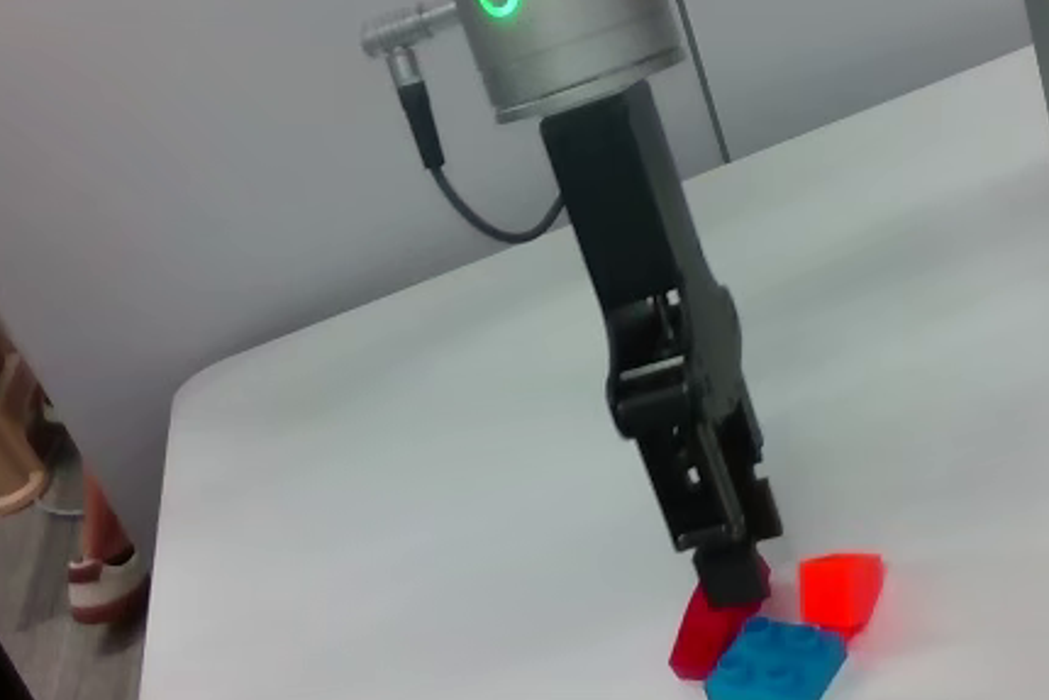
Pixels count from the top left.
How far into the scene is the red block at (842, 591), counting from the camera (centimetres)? 45.0
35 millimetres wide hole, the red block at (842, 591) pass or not Yes.
